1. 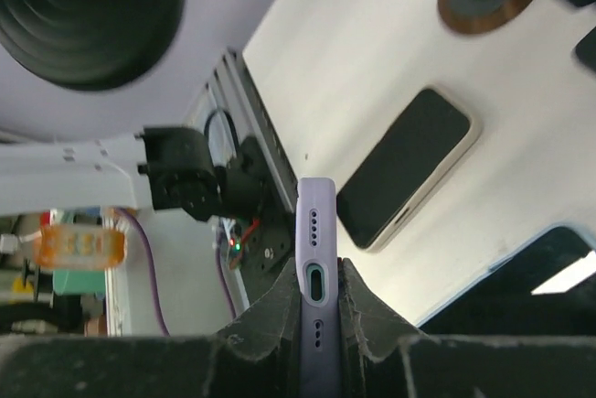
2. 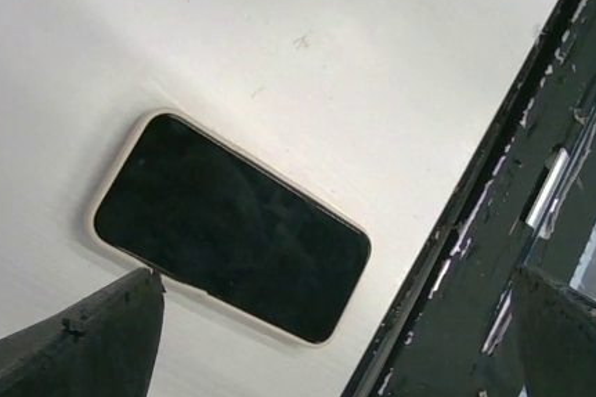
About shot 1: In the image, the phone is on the right.
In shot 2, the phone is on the left.
